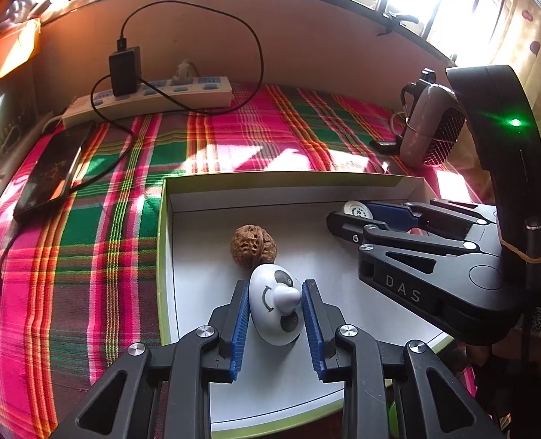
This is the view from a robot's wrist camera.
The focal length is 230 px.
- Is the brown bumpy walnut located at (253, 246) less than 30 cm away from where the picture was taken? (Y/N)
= Y.
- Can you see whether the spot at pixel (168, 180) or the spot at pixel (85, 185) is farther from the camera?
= spot at pixel (85, 185)
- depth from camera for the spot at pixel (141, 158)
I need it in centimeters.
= 19.6
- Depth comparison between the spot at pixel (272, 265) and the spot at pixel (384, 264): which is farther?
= spot at pixel (272, 265)
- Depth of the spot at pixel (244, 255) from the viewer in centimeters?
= 12.9
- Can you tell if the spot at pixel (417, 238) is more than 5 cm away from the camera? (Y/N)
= Y.
